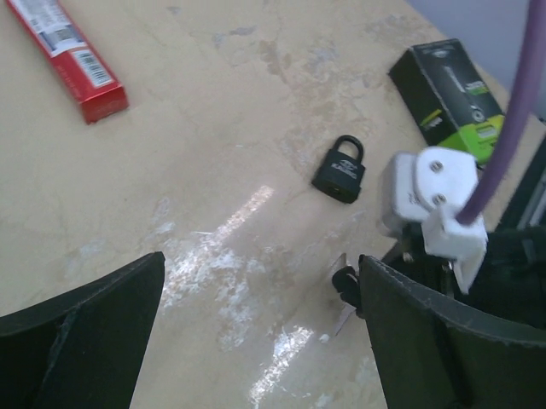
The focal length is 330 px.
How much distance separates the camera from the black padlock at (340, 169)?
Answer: around 39.3 cm
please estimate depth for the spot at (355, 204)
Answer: around 41.5 cm
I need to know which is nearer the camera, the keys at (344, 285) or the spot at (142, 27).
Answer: the keys at (344, 285)
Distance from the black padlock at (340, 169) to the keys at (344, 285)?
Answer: around 14.3 cm
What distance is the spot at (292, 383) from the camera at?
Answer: around 33.0 cm
